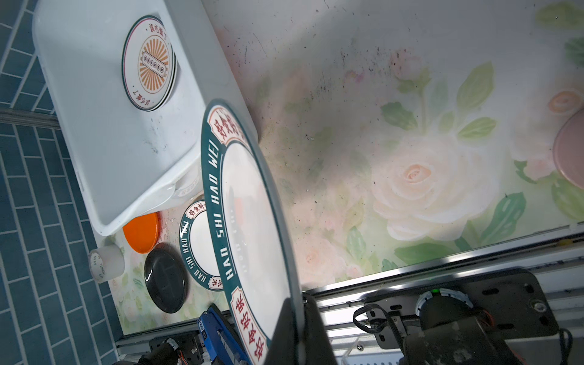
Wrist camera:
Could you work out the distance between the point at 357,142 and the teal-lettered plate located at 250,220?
210 mm
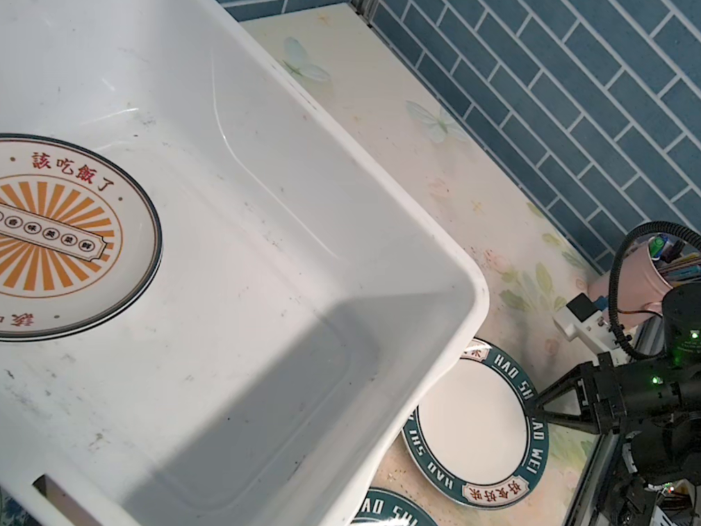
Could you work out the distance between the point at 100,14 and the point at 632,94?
654 mm
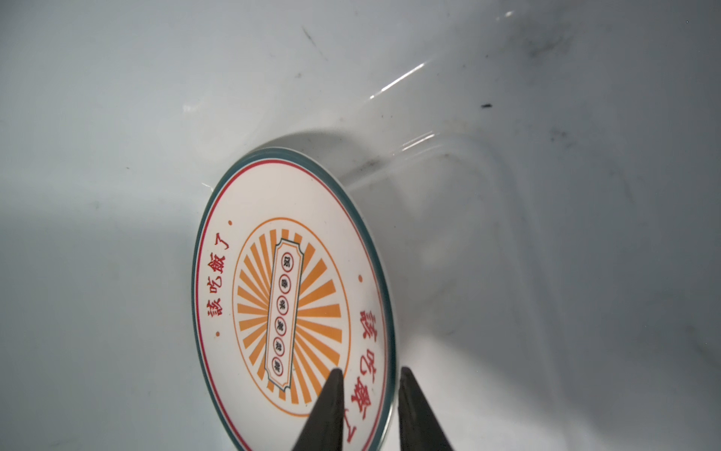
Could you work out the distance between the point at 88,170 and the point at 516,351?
220 mm
